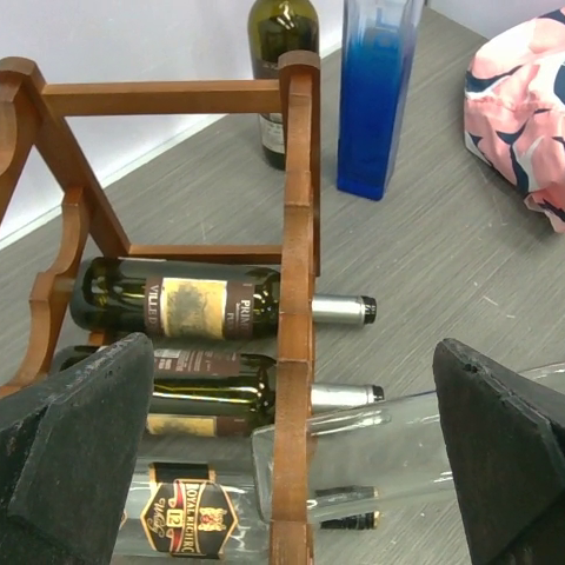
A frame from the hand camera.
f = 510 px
Query: Euclidean distance to the gripper's fingertips: which is smaller, that of the blue bottle at (394, 32) or that of the wine rack at (34, 105)? Name the object.
Result: the wine rack
Query: Does pushing the gripper 0.2 m ahead make its fingertips overshoot the wine bottle at (287, 22)?
Result: nope
Query: From the camera's view, to reach the blue bottle at (394, 32), which way must the wine bottle at (287, 22) travel horizontally?
Result: right
